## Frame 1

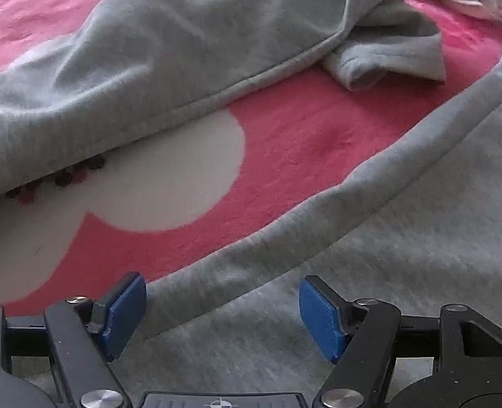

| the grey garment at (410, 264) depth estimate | 19 centimetres |
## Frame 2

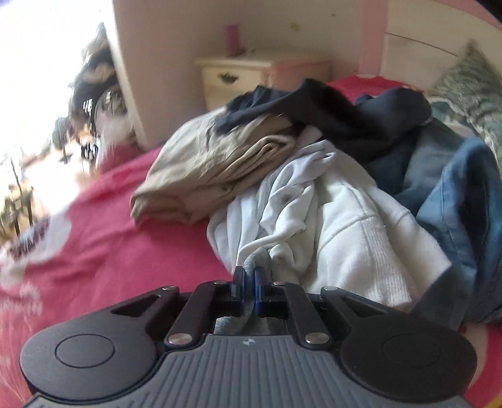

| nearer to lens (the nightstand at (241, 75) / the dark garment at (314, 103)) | the dark garment |
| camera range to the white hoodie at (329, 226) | 14 centimetres |
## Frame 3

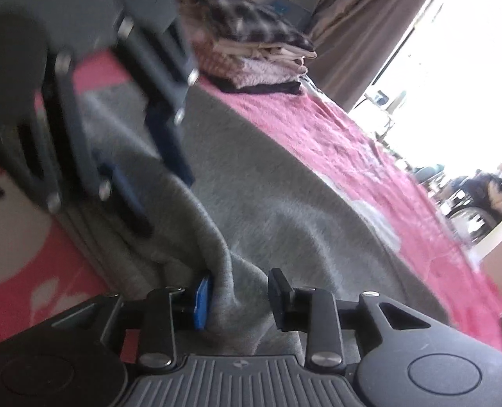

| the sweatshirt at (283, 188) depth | 27 centimetres |
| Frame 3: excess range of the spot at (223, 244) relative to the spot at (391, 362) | 10 centimetres |
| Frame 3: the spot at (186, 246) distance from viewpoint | 16 centimetres |
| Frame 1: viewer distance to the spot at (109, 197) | 21 centimetres |
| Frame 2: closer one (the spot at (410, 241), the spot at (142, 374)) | the spot at (142, 374) |
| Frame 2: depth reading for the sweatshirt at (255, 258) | 14 centimetres |
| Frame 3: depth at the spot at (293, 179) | 28 centimetres |
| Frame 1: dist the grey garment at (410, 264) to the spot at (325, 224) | 5 centimetres |
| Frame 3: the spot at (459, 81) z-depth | 211 centimetres |
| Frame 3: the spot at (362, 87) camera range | 147 centimetres |
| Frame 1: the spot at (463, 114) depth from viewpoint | 26 centimetres |
